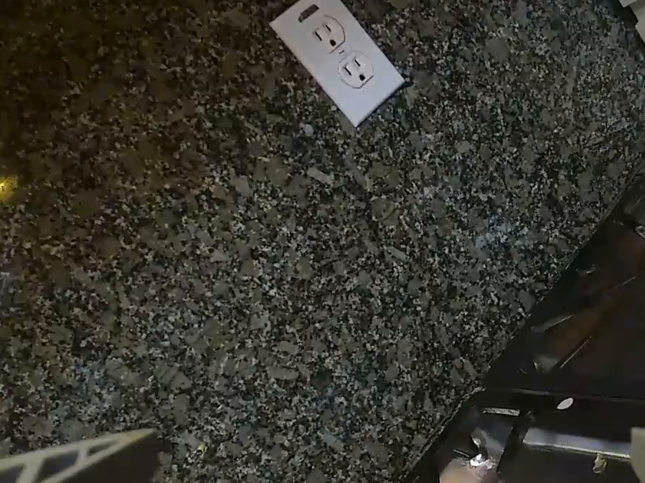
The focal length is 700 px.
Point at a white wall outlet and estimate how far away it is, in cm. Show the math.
Position in the image: (320, 29)
Edge pixels: (297, 2), (379, 103)
Span in the image = √((379 − 297)² + (103 − 2)²) = 130 px
True span ≈ 11.1 cm
Depth = focal length × true span / span in the image = 700 × 11.1 / 130 = 59.8 cm
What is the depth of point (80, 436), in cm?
48.3
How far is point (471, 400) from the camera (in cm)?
56.4
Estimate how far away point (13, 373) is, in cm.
46.9
